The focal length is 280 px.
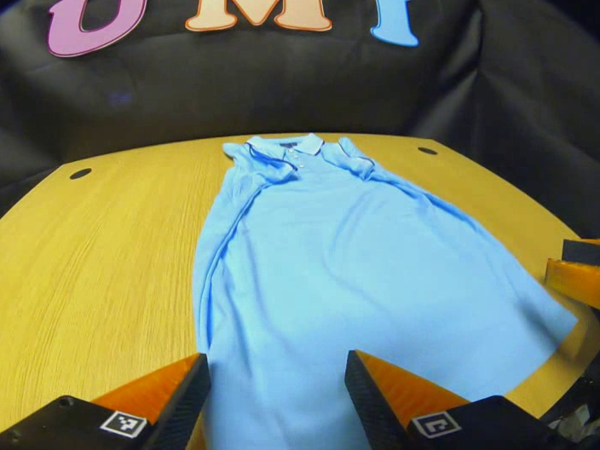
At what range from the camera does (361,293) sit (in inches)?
8.24

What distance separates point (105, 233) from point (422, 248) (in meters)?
0.352

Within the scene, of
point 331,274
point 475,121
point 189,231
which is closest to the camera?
point 331,274

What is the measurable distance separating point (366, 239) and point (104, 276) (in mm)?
259

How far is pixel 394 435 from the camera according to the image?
6.3cm

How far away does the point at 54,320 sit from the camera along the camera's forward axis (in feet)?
0.477

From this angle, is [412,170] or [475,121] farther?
[475,121]

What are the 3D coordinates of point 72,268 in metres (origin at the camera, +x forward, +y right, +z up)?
(0.202, -0.231, -0.044)

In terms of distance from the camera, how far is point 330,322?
0.184 m

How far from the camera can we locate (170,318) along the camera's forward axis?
173 mm

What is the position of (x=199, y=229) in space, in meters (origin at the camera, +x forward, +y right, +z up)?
(0.271, -0.105, -0.004)

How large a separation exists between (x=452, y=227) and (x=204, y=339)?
304 millimetres

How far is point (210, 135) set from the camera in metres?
0.604

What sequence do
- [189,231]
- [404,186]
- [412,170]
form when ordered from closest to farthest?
[189,231]
[404,186]
[412,170]

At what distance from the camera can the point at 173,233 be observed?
10.38 inches

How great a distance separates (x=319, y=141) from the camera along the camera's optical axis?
21.17 inches

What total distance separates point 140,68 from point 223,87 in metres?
0.206

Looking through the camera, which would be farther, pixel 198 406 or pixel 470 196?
pixel 470 196

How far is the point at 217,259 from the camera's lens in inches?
8.97

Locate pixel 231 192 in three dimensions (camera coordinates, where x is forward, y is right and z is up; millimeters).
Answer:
(325, -83, 47)

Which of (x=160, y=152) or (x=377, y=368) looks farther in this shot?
(x=160, y=152)

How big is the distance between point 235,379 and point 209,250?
0.438ft

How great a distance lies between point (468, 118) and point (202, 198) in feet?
2.635
